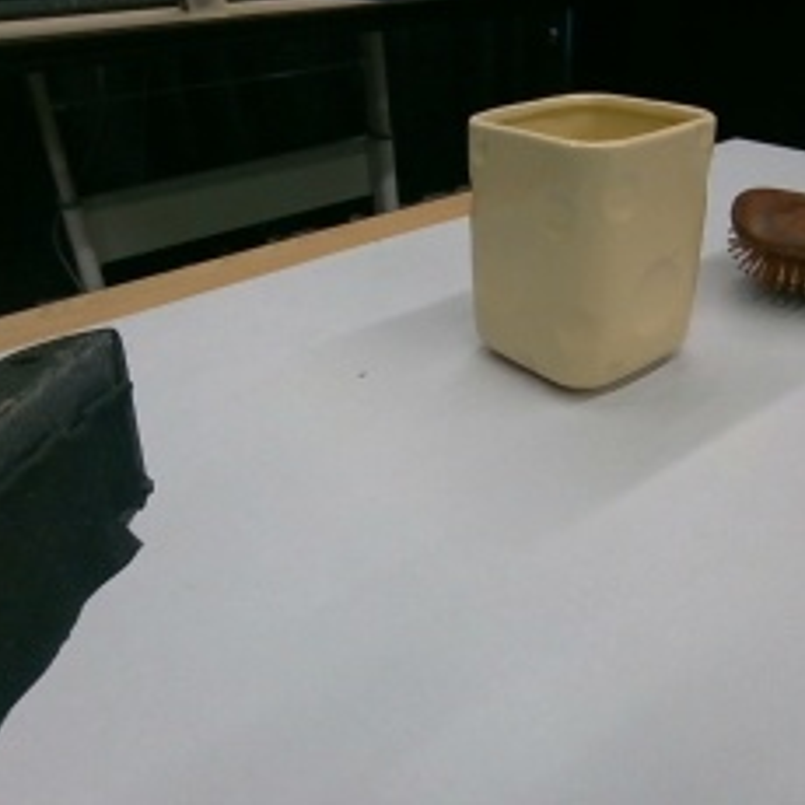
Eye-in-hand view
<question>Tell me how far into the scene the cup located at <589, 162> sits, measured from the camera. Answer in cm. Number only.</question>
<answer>27.8</answer>
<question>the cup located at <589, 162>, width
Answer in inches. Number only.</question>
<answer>3.9</answer>
